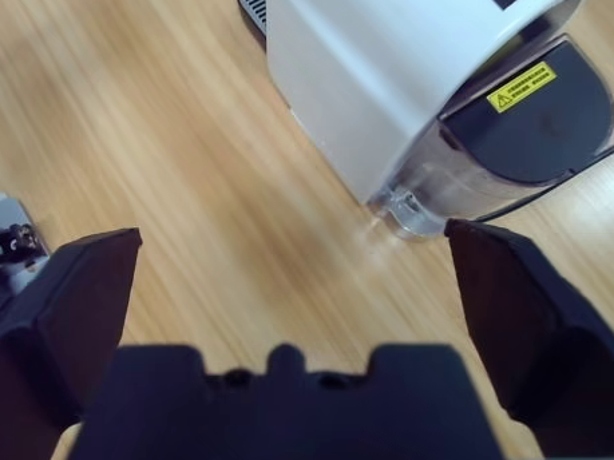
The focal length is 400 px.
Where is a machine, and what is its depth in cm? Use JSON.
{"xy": [414, 39], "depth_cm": 21.2}
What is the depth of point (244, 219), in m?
0.381
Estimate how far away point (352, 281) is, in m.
0.373
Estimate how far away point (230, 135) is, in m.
0.398
